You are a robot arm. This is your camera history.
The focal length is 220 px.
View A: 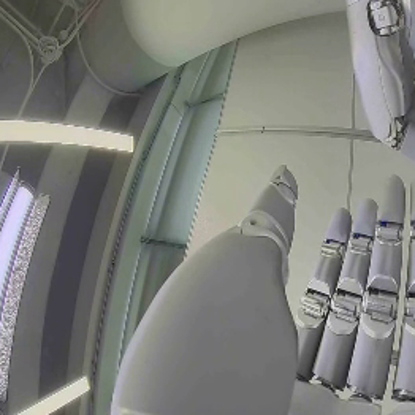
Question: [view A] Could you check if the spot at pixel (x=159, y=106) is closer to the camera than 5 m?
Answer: Yes

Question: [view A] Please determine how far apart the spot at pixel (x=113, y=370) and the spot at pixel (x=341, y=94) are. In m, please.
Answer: 2.37 m

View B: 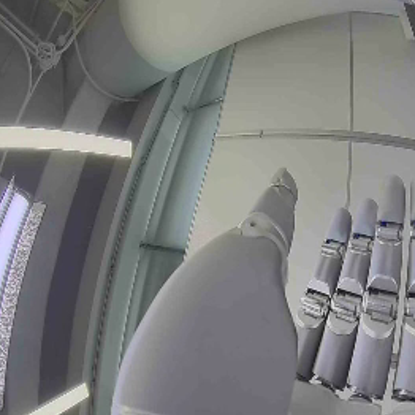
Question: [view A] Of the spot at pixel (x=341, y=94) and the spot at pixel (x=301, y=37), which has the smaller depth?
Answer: The spot at pixel (x=341, y=94)

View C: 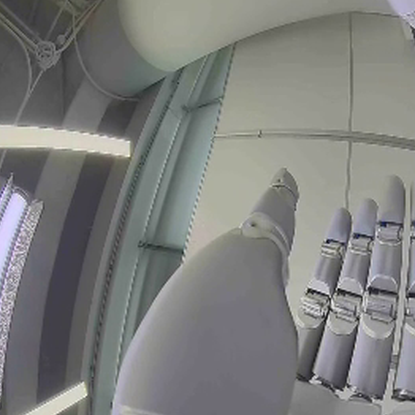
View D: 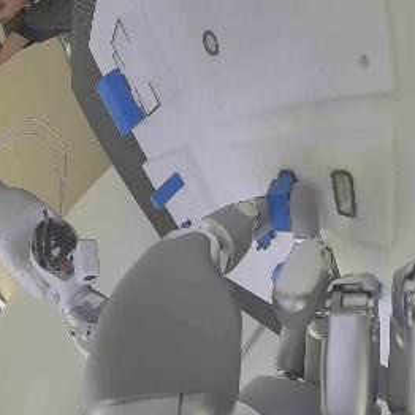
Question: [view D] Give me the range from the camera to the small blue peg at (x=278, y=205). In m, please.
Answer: 0.11 m

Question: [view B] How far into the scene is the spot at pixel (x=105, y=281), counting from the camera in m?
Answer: 1.67 m

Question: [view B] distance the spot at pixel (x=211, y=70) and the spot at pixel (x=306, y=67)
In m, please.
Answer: 1.18 m

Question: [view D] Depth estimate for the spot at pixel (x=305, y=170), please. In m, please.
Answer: 0.11 m

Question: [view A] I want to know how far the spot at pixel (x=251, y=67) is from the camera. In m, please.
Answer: 1.48 m

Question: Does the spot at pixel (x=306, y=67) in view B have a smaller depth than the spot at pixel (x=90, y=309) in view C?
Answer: Yes

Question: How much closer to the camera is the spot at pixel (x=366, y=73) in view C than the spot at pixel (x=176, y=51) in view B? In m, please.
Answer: 0.60 m

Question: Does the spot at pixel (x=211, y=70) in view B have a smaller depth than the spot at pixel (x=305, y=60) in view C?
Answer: No

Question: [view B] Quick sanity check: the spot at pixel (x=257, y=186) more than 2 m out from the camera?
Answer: No

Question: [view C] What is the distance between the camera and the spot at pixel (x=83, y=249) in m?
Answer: 1.82 m

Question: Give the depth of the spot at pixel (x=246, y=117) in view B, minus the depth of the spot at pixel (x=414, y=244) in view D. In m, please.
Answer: 1.28 m

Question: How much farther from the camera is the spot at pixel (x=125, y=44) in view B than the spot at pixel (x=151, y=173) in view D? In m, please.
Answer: 1.19 m

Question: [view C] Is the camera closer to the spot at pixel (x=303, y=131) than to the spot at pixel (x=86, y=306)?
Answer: Yes

